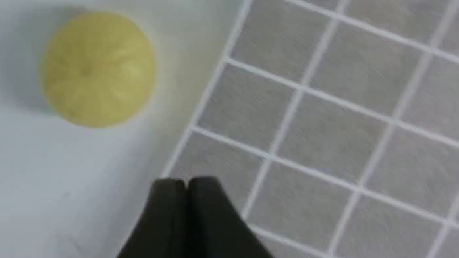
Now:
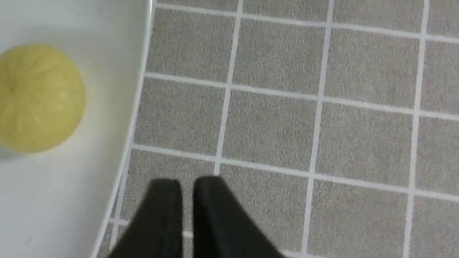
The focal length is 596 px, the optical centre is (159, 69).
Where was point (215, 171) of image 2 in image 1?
[264, 166]
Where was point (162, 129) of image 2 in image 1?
[221, 116]
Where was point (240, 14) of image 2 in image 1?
[340, 16]
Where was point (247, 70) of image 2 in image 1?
[327, 75]
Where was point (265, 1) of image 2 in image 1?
[372, 8]
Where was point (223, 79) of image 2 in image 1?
[298, 79]
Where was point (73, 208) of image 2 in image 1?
[124, 172]
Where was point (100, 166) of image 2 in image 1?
[158, 140]
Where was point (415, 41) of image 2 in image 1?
out of view
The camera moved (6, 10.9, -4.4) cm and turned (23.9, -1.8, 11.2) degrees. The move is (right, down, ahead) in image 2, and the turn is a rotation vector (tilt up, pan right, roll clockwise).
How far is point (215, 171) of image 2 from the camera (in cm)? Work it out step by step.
Match in image 1: (264, 166)
Lens distortion: small
Without the rotation = (264, 166) rotated by (-23.9, 1.8, -11.2) degrees = (350, 427)
Disparity in y = 427 − 171 = 256 px
Pixels from centre = 427 − 69 = 358 px
Depth = (focal length × move down − pixels from centre × move ahead) / disparity = (596 × 10.9 − 358 × (-4.4)) / 256 = (6496.4 − (-1575.2)) / 256 = 8071.6 / 256 = 31.5 cm
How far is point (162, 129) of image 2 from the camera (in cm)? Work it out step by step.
Match in image 1: (221, 116)
Lens distortion: small
Without the rotation = (221, 116) rotated by (-23.9, 1.8, -11.2) degrees = (285, 373)
Disparity in y = 373 − 129 = 244 px
Pixels from centre = 373 − 69 = 304 px
Depth = (focal length × move down − pixels from centre × move ahead) / disparity = (596 × 10.9 − 304 × (-4.4)) / 244 = (6496.4 − (-1337.6)) / 244 = 7834 / 244 = 32.1 cm
